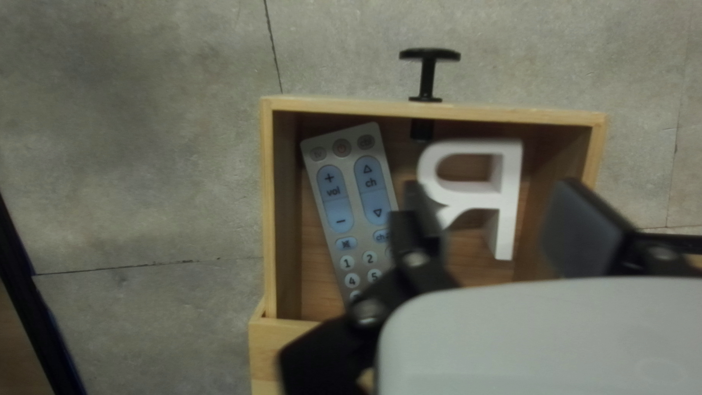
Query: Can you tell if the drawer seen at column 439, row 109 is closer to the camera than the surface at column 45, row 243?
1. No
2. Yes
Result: 2.
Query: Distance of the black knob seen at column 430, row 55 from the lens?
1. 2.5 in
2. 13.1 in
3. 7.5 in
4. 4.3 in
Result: 3.
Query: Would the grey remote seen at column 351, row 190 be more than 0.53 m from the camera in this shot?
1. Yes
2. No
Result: 2.
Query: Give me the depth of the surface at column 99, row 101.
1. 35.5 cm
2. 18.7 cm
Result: 1.
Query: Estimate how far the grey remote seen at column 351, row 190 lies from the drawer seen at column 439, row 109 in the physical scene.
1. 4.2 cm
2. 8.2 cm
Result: 2.
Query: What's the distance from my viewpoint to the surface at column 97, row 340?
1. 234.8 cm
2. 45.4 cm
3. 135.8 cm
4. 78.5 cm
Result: 2.
